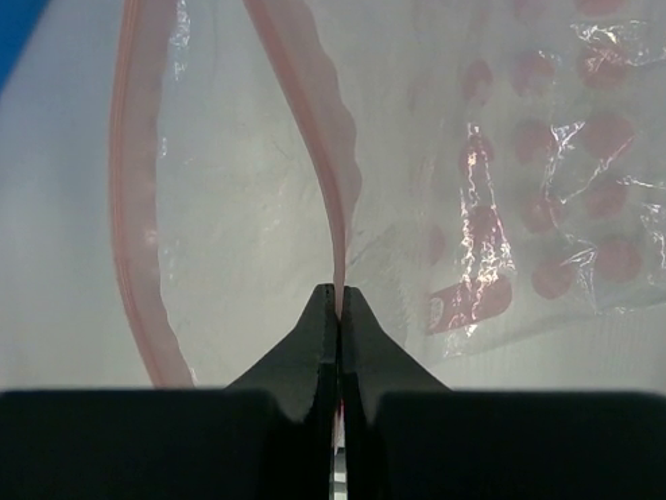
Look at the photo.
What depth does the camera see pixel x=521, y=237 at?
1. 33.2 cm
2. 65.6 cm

1

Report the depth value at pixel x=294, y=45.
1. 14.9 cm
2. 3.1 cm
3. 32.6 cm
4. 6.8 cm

3

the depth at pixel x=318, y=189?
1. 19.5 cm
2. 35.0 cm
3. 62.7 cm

2

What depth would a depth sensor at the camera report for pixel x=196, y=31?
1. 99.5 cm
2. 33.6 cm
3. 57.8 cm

2

